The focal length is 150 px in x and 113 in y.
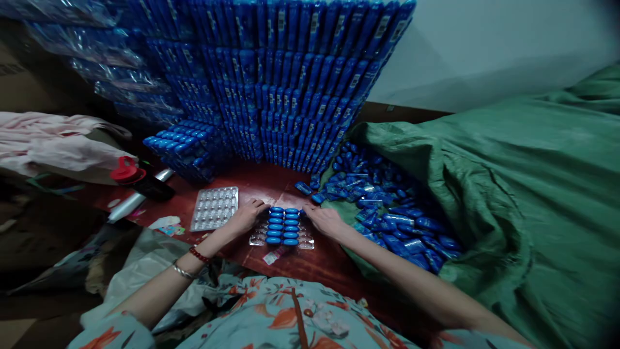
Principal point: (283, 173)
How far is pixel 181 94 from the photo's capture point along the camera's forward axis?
410mm

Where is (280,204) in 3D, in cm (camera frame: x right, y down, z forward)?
(-1.1, 13.4, 49.9)

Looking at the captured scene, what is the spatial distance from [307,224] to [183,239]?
13.76 inches

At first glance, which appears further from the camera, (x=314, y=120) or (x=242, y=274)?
(x=242, y=274)

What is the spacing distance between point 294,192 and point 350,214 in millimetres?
196

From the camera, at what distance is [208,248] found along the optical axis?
307 mm

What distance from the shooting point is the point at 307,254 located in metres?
0.395

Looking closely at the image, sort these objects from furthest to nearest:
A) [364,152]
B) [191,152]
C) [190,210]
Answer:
1. [364,152]
2. [190,210]
3. [191,152]

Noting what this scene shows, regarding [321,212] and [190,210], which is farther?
[190,210]

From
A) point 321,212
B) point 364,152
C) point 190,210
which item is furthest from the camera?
point 364,152

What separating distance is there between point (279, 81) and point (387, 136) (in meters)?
0.364

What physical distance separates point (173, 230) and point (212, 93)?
0.510 m

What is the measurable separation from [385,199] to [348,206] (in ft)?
0.374

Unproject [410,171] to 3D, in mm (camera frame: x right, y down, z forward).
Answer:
(372, -6, 450)

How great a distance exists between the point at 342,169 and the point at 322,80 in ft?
1.242

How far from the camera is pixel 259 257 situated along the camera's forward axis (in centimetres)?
38.9

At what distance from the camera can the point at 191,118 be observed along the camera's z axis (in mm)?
483

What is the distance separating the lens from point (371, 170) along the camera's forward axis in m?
0.545

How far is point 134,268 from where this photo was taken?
0.509 metres

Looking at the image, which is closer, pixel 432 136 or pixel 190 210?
pixel 432 136

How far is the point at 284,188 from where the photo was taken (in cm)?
54.5

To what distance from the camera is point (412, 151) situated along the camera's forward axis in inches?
15.85

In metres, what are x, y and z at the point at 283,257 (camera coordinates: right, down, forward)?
(-0.003, 0.288, 0.393)
